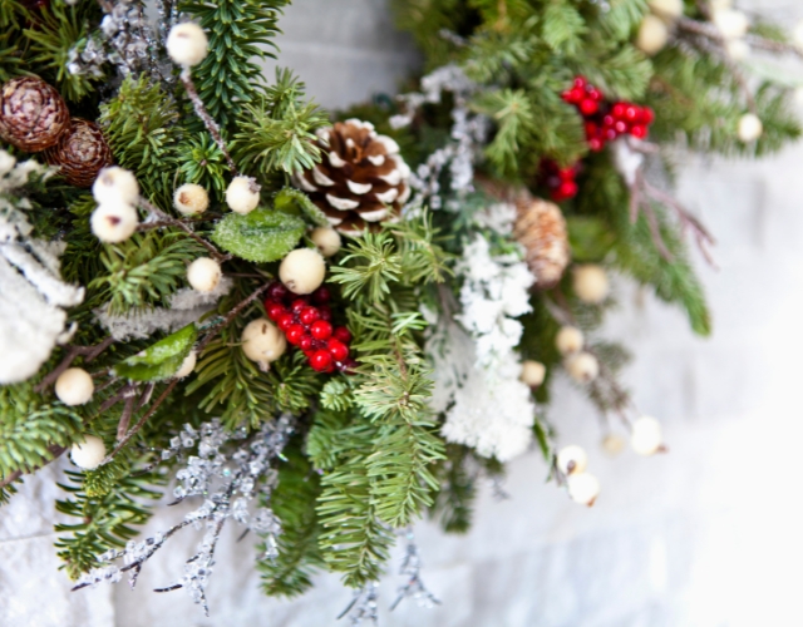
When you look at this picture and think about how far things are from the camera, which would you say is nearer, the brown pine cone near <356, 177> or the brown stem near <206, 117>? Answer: The brown stem.
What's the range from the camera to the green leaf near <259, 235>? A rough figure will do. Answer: 38 cm.
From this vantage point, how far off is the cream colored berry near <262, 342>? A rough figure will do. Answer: 40 cm.
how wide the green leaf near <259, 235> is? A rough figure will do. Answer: 2 cm.
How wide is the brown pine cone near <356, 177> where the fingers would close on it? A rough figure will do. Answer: 5 cm.
